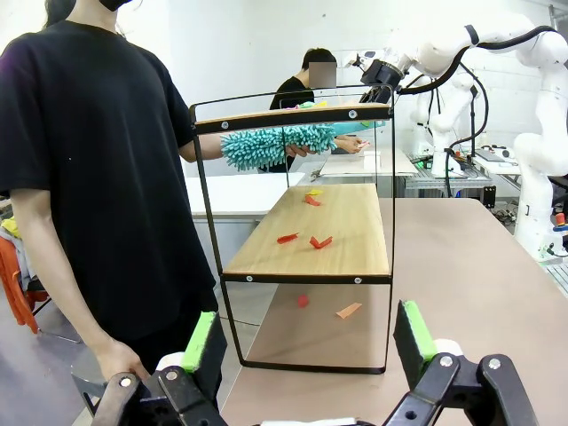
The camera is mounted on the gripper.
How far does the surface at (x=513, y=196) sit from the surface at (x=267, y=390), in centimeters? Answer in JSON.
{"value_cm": 409}
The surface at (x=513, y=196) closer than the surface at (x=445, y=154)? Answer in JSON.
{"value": false}
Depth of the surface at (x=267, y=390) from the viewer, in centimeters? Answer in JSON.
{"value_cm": 39}
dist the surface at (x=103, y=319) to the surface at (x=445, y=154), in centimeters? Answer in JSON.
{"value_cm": 192}
